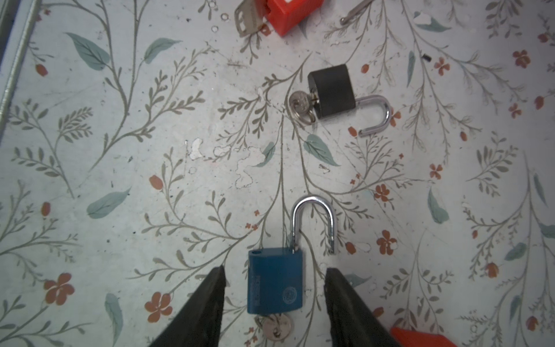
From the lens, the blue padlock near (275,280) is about 12.6 centimeters away.
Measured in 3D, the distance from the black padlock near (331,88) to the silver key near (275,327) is 16.4 centimeters.
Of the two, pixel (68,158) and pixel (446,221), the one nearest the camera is pixel (68,158).
